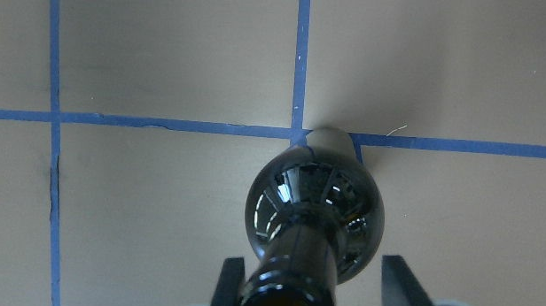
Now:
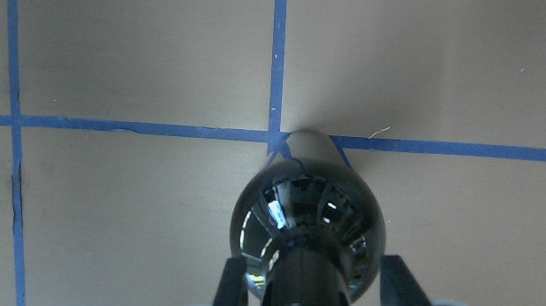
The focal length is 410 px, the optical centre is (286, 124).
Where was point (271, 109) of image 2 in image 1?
[294, 107]
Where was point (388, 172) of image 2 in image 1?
[405, 168]
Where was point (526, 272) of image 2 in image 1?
[537, 266]
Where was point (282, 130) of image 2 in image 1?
[304, 127]
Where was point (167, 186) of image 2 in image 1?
[195, 179]
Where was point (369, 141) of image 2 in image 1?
[386, 138]
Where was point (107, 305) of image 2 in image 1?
[136, 292]
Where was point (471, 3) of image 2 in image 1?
[486, 8]
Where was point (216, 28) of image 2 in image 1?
[243, 32]
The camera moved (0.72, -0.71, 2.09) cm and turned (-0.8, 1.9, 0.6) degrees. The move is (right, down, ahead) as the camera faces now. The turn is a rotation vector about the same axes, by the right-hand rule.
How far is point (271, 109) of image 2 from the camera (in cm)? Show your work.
In image 1: (294, 107)
Lens distortion: small
Without the rotation = (294, 107) rotated by (0.8, -1.9, -0.6) degrees = (280, 101)
Disparity in x = 280 - 271 = 9 px, too small to triangulate
Estimated depth: about 33.9 cm
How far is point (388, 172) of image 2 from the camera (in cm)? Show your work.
In image 1: (405, 168)
Lens distortion: small
Without the rotation = (405, 168) rotated by (0.8, -1.9, -0.6) degrees = (391, 161)
Disparity in y = 161 - 172 = -11 px
Pixels from centre = 161 - 124 = 37 px
Depth = (focal length * move down - pixels from centre * move ahead) / disparity = (410 * (-0.71) - 37 * 2.09) / (-11) = (-291.1 - 77.33) / (-11) = -368.43 / (-11) = 33.5 cm
